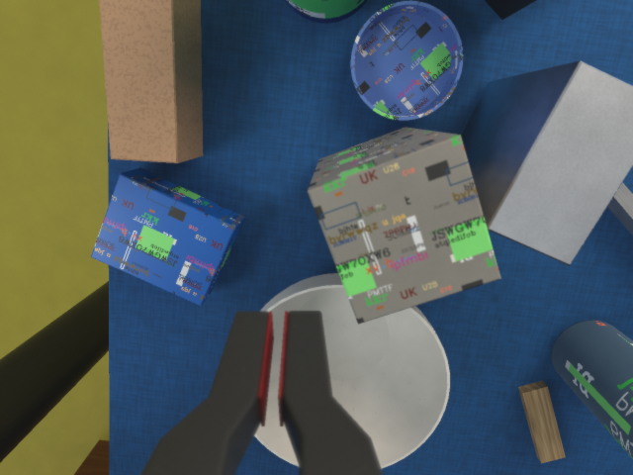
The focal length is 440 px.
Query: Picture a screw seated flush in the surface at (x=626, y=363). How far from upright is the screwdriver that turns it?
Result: 90 deg.
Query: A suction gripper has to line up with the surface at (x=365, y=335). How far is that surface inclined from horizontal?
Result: 0 deg.
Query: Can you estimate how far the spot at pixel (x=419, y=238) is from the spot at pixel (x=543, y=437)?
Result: 27 centimetres.
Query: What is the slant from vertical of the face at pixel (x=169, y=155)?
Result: 89 deg.
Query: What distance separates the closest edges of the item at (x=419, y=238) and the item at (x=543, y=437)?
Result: 16 centimetres.
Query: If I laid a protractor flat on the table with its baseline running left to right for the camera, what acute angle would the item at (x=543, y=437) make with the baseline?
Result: 70 deg.
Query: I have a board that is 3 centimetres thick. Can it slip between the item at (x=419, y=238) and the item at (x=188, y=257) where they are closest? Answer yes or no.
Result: Yes.
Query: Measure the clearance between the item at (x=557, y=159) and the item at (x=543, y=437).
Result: 14 centimetres.
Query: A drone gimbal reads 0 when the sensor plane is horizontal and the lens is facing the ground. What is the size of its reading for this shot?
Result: 16 deg.
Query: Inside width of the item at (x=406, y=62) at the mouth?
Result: 6 centimetres.
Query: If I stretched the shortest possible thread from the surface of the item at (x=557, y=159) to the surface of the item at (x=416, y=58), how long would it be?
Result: 2 centimetres.
